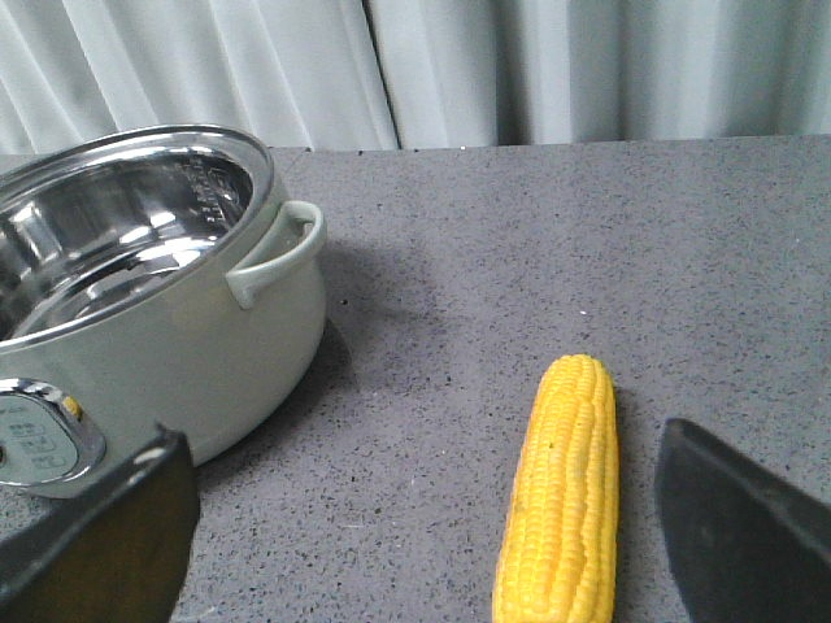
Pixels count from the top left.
TCP correction for the corn - Right 2.1 inches; down 4.7 inches
the corn distance along gripper axis - 4.0 inches
